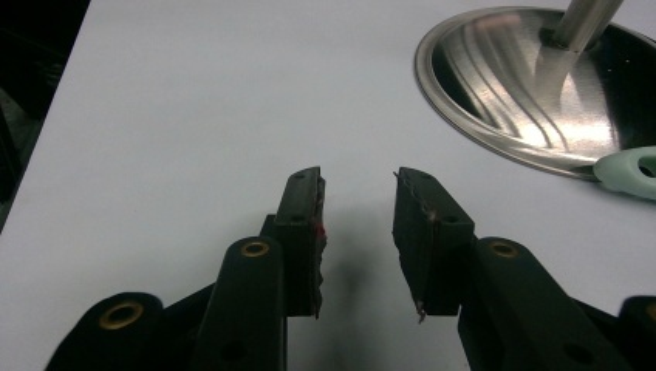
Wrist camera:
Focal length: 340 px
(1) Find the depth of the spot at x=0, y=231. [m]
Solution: ~0.136 m.
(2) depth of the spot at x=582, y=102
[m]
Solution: ~0.163 m.
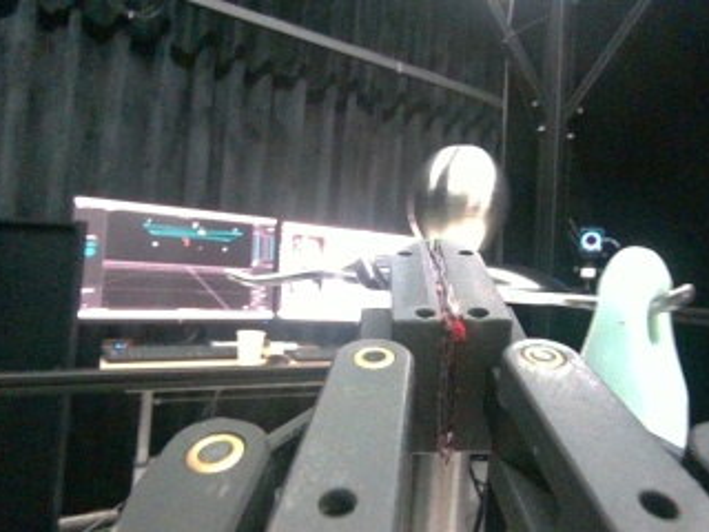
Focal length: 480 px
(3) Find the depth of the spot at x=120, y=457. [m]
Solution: ~1.834 m.
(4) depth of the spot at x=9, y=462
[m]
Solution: ~1.468 m.
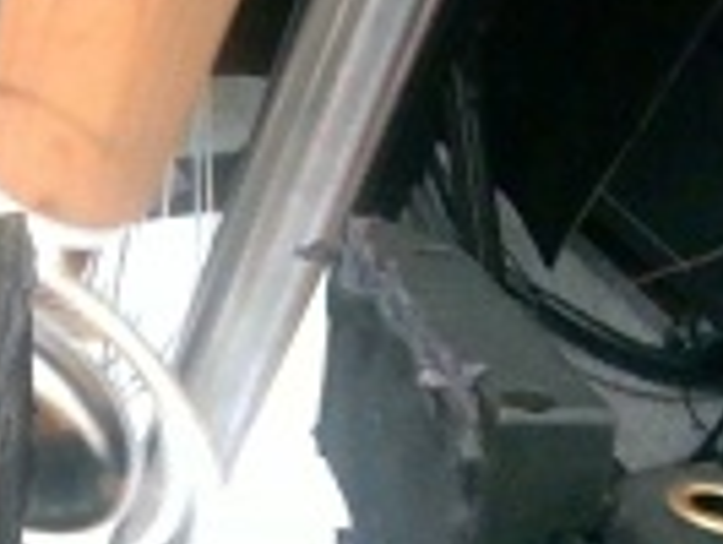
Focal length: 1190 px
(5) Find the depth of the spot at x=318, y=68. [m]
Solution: ~0.155 m.
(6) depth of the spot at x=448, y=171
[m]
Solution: ~1.618 m.
